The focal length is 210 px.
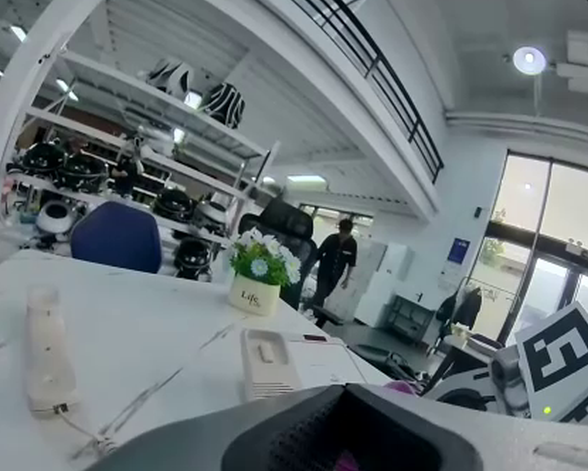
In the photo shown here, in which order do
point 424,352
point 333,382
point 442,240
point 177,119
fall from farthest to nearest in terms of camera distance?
point 442,240 → point 424,352 → point 177,119 → point 333,382

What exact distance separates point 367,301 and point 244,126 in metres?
3.94

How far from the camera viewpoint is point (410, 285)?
3460mm

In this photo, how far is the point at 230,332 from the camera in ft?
1.22

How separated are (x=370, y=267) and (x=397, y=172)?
1.93 meters

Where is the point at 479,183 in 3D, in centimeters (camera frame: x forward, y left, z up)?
(307.0, -333.0, 113.1)

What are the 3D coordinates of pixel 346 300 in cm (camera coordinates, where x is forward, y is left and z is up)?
(406.2, -102.8, -128.9)

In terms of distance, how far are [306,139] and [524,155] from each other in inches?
167.72

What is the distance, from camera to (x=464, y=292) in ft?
8.95

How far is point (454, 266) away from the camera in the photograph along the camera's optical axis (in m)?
3.00

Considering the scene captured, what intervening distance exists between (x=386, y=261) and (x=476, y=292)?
68.26 inches

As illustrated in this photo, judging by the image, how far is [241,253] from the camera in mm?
493

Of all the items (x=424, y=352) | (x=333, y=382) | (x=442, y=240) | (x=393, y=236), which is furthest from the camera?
(x=393, y=236)

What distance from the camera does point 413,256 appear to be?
142.77 inches

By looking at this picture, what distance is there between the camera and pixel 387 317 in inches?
137.78

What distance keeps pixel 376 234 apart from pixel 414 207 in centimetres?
113.4

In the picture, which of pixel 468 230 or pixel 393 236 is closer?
pixel 468 230

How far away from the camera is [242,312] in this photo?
0.48 meters

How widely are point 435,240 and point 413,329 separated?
1722mm

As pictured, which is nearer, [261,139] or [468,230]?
[468,230]

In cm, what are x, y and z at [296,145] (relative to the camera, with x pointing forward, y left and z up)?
(393.0, -1.4, 164.8)

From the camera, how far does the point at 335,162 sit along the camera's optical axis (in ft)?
11.62

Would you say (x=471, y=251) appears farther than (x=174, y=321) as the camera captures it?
Yes
